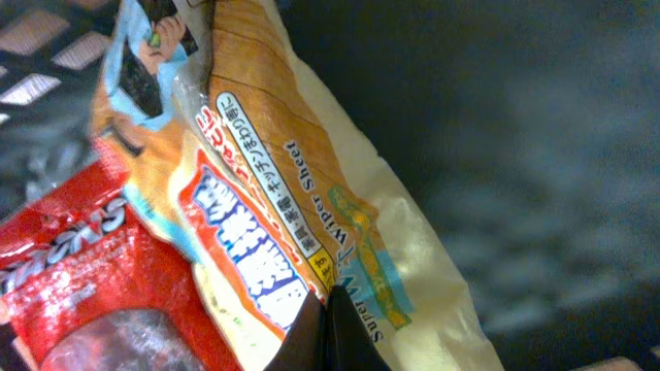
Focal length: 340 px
Seen from my wrist camera, is the red snack bag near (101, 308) above or below my line, and how far (inches)?
Down 2.1 in
For alignment with the red snack bag, is a left correction of the hand required?
Yep
